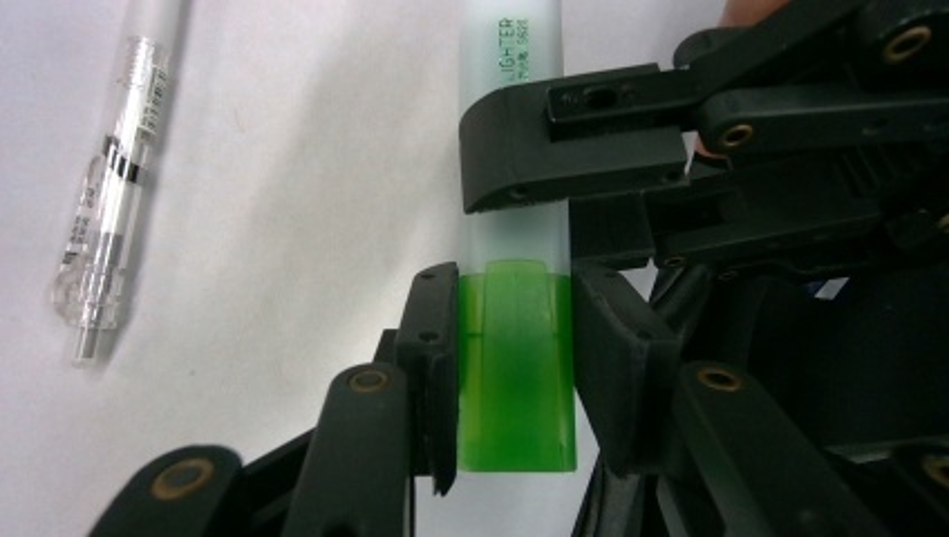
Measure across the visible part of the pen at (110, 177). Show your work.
True size: about 1.7 cm
Endpoints: (86, 172), (140, 184)
Size in the image = sqrt((140 - 86)^2 + (184 - 172)^2) = 55 px
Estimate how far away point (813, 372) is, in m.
0.25
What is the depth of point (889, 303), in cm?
24.5
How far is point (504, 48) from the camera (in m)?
0.09
